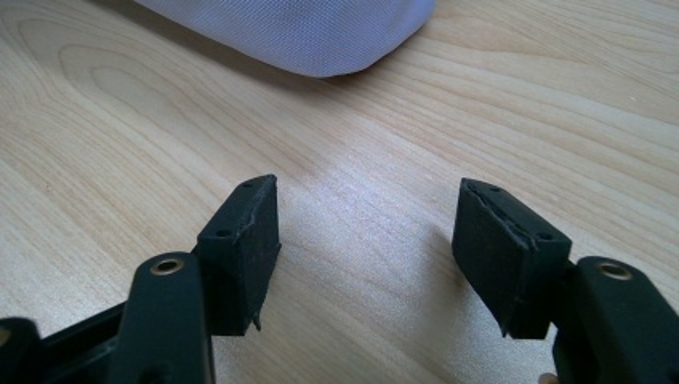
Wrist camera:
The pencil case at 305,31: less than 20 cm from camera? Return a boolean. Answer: true
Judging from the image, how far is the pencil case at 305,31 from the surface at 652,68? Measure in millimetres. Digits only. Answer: 158
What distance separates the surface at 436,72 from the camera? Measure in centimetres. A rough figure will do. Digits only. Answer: 15
